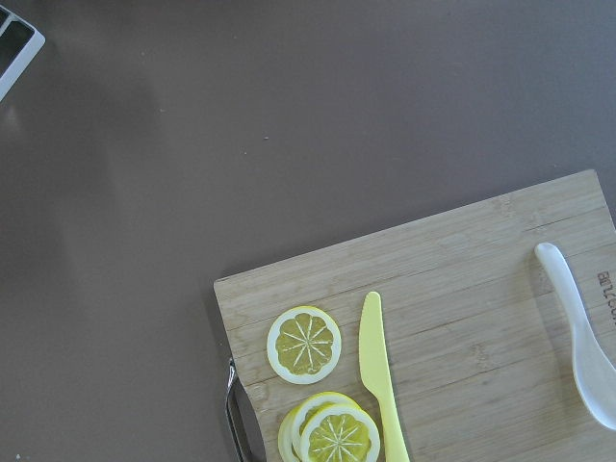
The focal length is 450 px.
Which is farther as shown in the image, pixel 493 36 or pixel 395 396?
pixel 493 36

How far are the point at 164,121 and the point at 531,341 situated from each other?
34.9cm

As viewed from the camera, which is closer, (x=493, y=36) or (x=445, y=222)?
(x=445, y=222)

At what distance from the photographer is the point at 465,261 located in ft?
1.179

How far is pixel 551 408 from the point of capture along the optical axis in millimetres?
351

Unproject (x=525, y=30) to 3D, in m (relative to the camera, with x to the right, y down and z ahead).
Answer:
(0.193, -0.182, 0.398)

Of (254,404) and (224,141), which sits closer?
(254,404)

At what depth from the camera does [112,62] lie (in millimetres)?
379

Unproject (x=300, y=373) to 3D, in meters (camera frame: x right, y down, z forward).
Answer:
(-0.006, 0.107, 0.340)

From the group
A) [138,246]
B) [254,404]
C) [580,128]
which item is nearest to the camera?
[254,404]

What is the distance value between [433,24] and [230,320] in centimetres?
30.9

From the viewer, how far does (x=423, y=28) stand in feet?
1.294

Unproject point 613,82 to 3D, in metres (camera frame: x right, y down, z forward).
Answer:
(0.272, -0.135, 0.397)

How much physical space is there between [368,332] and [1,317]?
0.289 m

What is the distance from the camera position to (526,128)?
0.389m

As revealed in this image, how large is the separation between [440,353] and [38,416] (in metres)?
0.316

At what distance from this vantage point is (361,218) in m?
0.374

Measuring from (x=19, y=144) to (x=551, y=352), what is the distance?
463 mm

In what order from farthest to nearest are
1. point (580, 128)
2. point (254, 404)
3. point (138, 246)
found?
point (580, 128) → point (138, 246) → point (254, 404)

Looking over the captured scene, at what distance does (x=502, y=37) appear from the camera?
39.7 centimetres

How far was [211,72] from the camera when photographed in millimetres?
382

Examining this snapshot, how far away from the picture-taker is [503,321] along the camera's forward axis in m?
0.356

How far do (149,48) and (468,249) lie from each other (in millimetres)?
315
